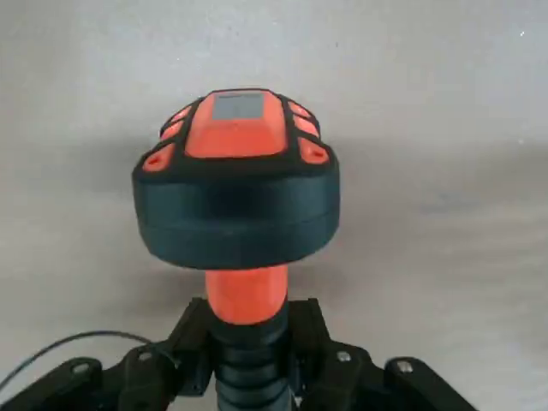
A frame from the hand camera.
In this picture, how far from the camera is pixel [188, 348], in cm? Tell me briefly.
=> Pixel [188, 348] is at a depth of 10.8 cm.
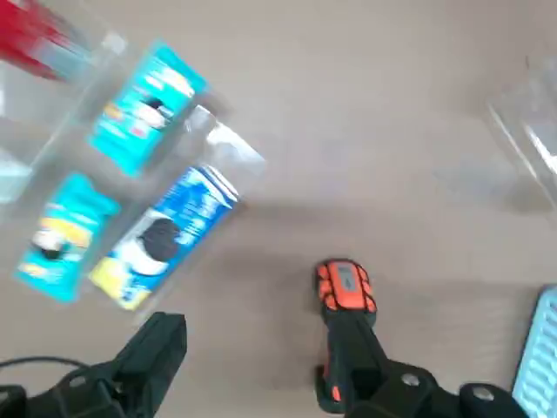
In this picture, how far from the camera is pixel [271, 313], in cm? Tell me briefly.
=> Pixel [271, 313] is at a depth of 49.4 cm.
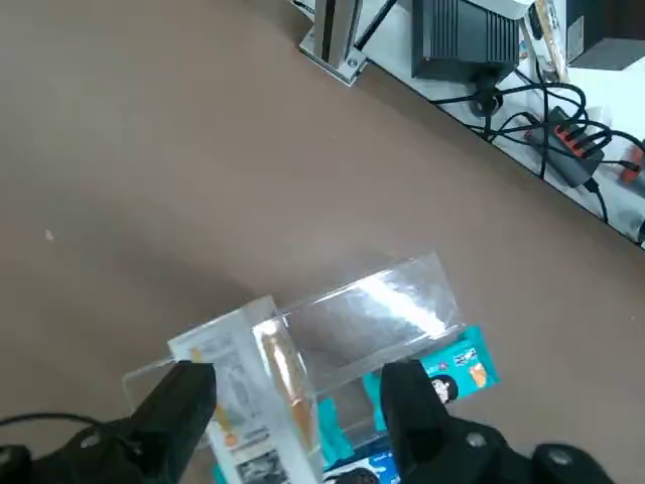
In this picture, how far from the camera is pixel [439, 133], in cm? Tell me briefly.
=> Pixel [439, 133] is at a depth of 51.1 cm.
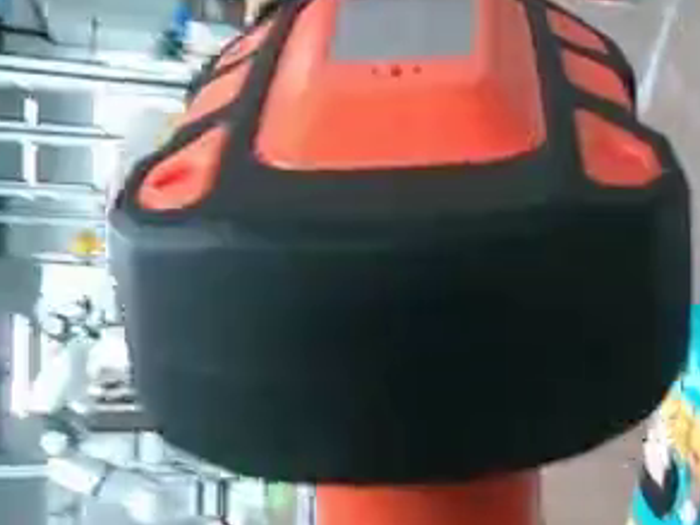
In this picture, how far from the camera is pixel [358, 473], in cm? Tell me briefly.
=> Pixel [358, 473] is at a depth of 8.0 cm.
